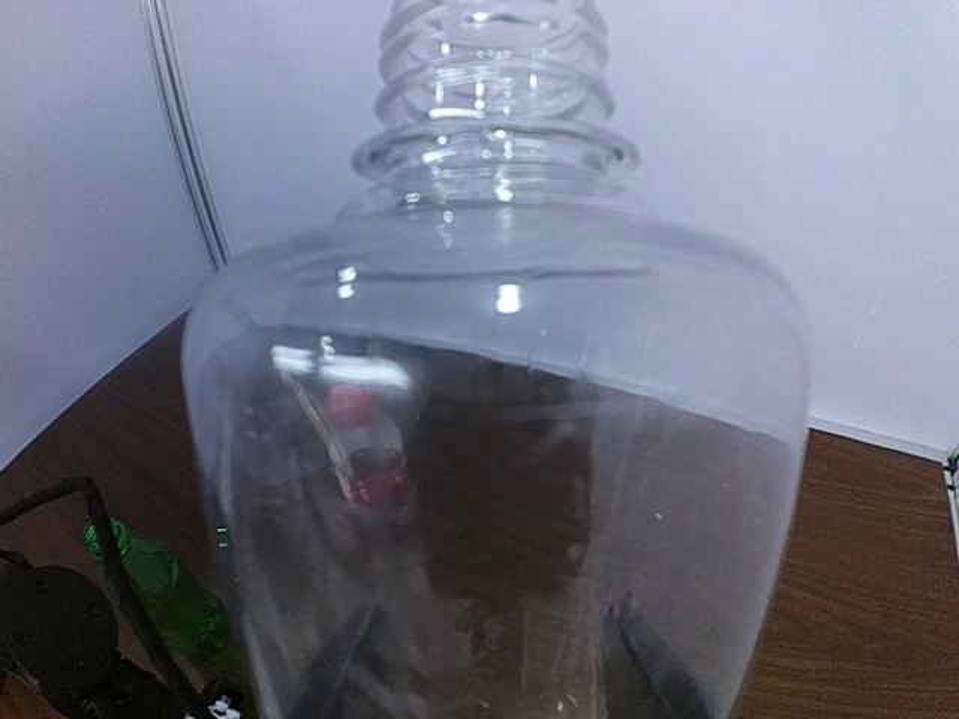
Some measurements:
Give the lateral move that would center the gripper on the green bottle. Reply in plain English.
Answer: Should be 0.221 m to the left.
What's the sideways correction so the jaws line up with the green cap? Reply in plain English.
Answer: Best guess: 0.242 m to the left.
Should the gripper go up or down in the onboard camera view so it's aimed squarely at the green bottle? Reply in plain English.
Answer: Nudge it down.
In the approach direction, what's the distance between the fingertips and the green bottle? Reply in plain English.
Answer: Roughly 0.131 m.
